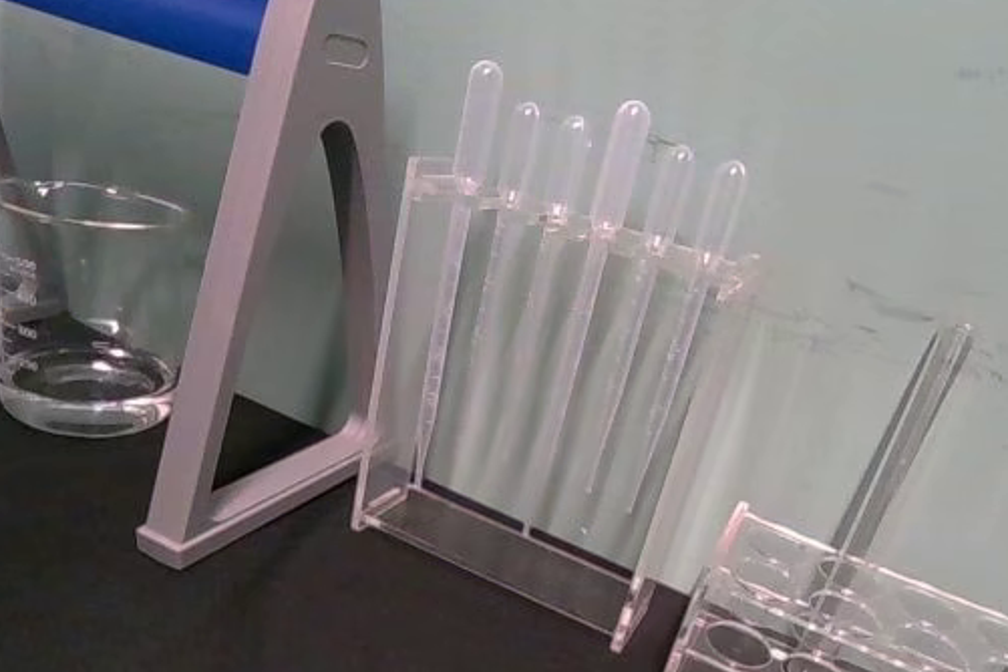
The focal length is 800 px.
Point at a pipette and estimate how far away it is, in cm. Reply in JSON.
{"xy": [717, 220], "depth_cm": 32.3}
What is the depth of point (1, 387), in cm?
41.1
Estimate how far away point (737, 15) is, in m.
0.339
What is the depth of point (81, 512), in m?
0.362
